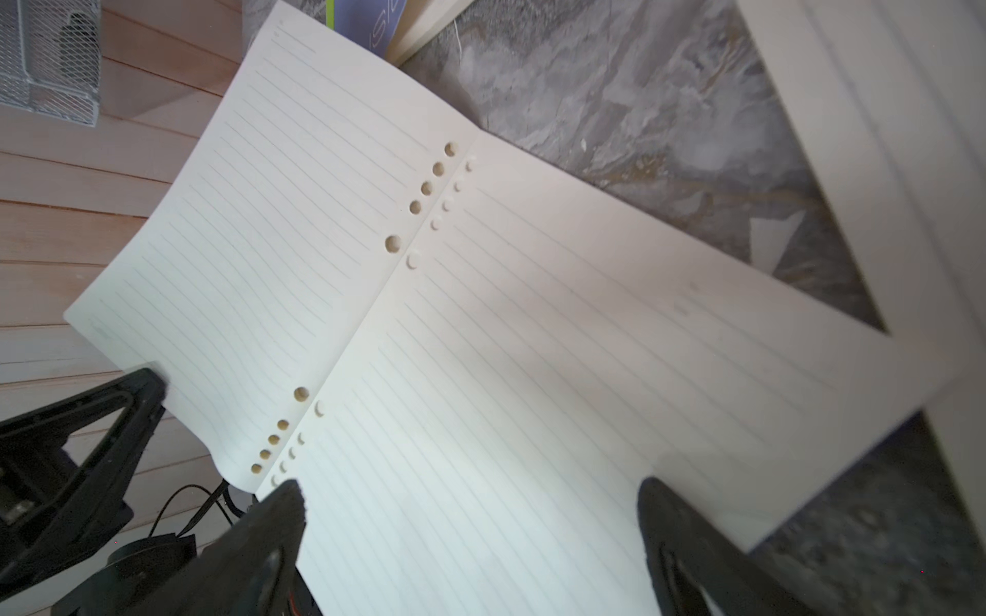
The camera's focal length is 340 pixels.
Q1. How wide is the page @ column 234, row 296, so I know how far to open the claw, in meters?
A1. 0.193m

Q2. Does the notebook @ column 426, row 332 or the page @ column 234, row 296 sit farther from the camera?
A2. The page

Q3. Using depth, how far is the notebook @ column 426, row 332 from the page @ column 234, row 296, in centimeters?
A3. 11.0cm

